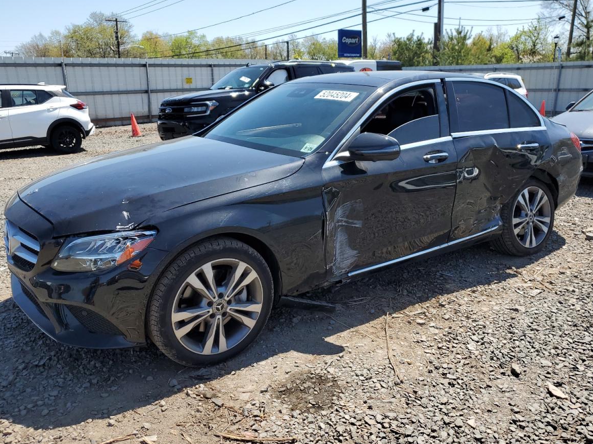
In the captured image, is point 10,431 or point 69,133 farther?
point 69,133

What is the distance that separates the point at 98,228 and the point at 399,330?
2131 millimetres

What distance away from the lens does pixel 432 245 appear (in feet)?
13.4

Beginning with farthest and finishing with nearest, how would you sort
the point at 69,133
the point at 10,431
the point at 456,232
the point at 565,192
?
the point at 69,133, the point at 565,192, the point at 456,232, the point at 10,431

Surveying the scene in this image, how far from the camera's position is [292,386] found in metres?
2.95

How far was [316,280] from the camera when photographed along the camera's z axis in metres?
3.45

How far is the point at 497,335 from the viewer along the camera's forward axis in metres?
3.54

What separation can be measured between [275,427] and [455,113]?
2.85 metres

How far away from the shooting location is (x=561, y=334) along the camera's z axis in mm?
3541

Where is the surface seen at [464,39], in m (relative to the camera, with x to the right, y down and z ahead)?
(10.12, -11.00, 30.99)

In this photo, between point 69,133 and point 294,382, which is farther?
point 69,133

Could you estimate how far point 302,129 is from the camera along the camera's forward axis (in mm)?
3729

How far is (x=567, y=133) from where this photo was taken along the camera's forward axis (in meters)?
5.16

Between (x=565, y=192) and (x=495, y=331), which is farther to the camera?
(x=565, y=192)

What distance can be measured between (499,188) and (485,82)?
0.96m

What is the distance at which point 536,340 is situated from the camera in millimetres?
3471

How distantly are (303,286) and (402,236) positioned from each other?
919mm

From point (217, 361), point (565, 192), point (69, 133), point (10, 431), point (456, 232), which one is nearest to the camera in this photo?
point (10, 431)

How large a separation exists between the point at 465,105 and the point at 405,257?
142cm

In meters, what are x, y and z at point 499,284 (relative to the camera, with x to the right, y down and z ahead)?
(1.75, 0.54, 4.41)

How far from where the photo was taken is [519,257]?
498cm

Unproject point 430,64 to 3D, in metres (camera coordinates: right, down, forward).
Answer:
(8.46, -9.96, 32.59)

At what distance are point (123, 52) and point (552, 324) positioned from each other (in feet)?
246
